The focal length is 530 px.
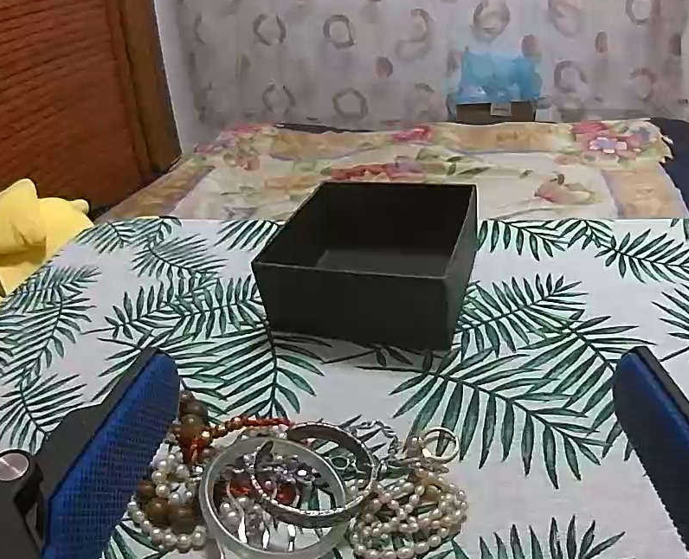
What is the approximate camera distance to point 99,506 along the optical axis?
0.264ft

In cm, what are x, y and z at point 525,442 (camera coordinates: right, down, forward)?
(9.2, 8.8, 26.0)

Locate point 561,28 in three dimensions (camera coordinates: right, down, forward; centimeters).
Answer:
(85.6, -98.7, 182.2)

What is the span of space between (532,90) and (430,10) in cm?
52.9

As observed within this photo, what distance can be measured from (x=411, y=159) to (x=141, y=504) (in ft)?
4.034

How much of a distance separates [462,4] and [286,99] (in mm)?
882

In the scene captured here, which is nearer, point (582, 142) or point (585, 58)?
point (582, 142)

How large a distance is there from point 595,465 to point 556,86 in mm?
2051

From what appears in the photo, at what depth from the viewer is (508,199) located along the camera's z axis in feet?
3.622

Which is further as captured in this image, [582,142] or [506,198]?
[582,142]

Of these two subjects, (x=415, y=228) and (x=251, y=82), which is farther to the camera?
(x=251, y=82)

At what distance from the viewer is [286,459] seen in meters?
0.264

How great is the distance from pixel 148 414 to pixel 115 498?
0.022 meters

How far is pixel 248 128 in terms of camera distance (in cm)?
163.2

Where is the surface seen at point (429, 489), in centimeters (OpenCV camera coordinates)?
(3.8, 10.2, 24.0)

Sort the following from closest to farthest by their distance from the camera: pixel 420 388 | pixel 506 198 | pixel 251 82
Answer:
pixel 420 388, pixel 506 198, pixel 251 82

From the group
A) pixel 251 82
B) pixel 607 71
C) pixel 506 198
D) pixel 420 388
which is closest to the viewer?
pixel 420 388

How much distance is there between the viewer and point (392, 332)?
334 millimetres

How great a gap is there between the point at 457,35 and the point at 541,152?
95.0 cm

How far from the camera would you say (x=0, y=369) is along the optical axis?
36.5cm

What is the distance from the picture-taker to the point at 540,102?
1.986m

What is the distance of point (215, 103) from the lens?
238.5cm

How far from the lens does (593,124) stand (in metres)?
1.371
